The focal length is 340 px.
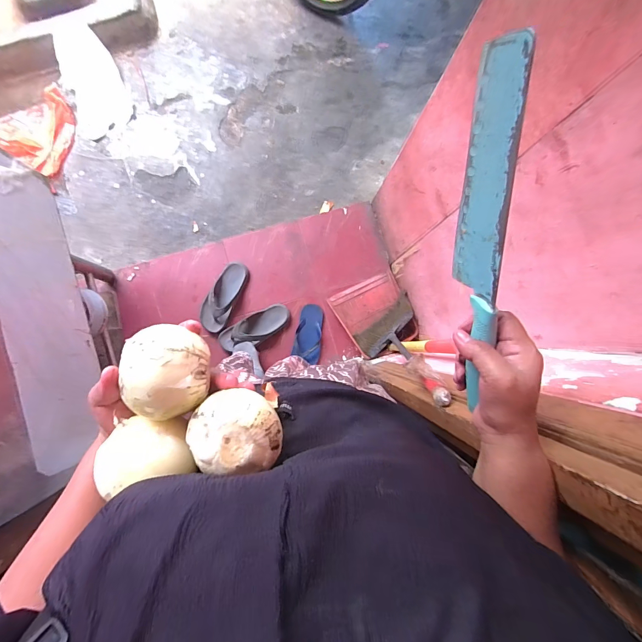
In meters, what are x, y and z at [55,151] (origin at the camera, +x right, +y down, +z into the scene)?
(-1.058, -0.676, 1.354)

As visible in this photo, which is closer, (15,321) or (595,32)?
(595,32)

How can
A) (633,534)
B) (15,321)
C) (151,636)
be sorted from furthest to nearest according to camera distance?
1. (15,321)
2. (633,534)
3. (151,636)

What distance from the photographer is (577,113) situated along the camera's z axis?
469 millimetres

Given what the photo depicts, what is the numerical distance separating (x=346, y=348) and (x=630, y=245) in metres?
0.93

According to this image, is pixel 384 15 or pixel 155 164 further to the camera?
pixel 384 15

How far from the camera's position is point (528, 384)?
276mm

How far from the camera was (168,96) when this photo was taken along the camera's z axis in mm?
1427

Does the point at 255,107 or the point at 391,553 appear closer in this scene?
the point at 391,553

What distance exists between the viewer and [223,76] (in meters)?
1.46

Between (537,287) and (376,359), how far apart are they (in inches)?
26.32

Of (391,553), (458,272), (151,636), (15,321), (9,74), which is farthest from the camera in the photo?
(9,74)

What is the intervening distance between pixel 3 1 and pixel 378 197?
1626 mm

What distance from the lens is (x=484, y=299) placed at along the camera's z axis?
0.970 ft

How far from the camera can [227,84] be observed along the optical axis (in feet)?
4.77

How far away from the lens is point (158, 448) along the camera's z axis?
0.25m

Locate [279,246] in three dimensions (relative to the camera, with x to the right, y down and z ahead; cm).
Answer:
(-16.3, -28.9, 132.7)

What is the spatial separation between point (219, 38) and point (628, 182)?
1.66m

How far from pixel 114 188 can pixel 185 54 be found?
65.0 cm

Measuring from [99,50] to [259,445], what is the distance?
1.84 m

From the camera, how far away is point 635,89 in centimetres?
39.6

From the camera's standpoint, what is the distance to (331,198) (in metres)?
1.50

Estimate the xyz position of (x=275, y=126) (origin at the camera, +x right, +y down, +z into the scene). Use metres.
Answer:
(-0.193, -0.817, 1.447)
